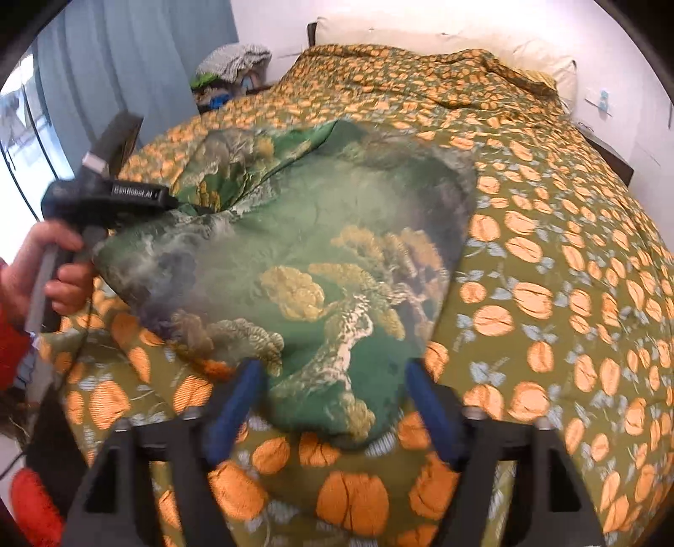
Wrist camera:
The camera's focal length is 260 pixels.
depth reading for the spot at <449, 135> (inches)	16.4
camera depth of the spot at <460, 107> (inches)	26.2
the spot at <159, 367> depth estimate (inches)	7.8
